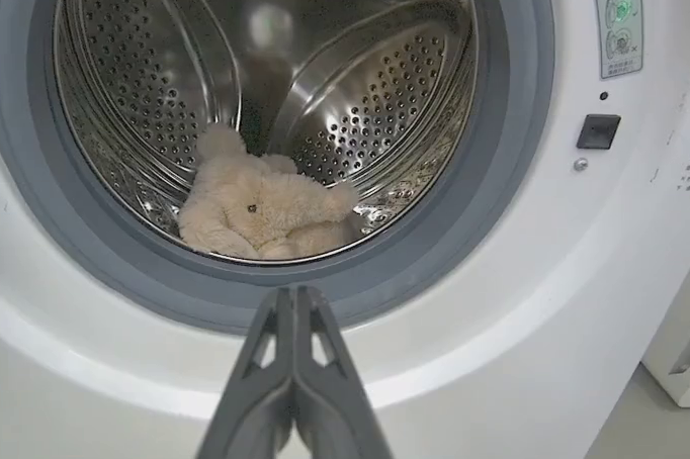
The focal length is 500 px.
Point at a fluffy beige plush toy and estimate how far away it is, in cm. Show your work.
Pixel: (261, 212)
Edge pixels: (194, 183), (355, 224)
Size in pixels = √((355 - 194)² + (224 - 183)²) = 166 px
Real size ≈ 16.6 cm
Depth = focal length × real size / size in pixels = 500 × 16.6 / 166 = 50.0 cm
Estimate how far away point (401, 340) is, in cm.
40.6
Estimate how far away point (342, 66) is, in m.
0.627
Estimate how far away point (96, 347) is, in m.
0.396
